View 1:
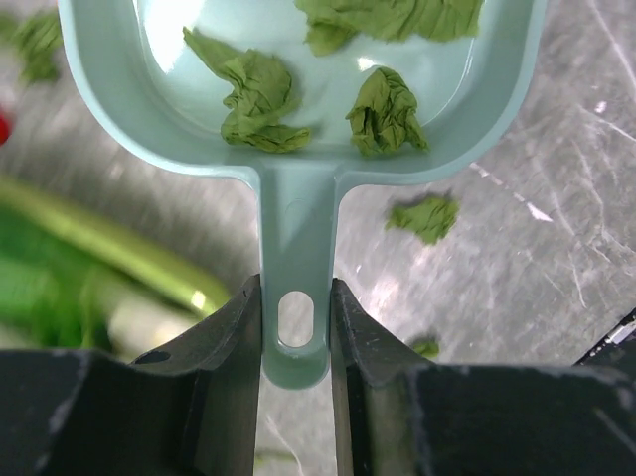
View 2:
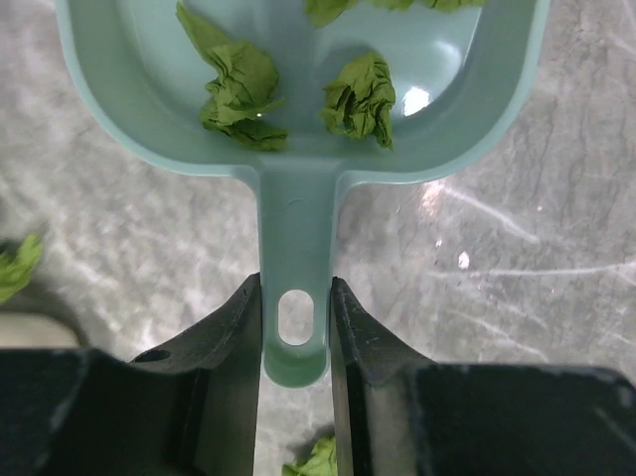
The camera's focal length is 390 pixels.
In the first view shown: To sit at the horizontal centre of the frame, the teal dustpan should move right.
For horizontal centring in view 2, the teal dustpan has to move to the left.
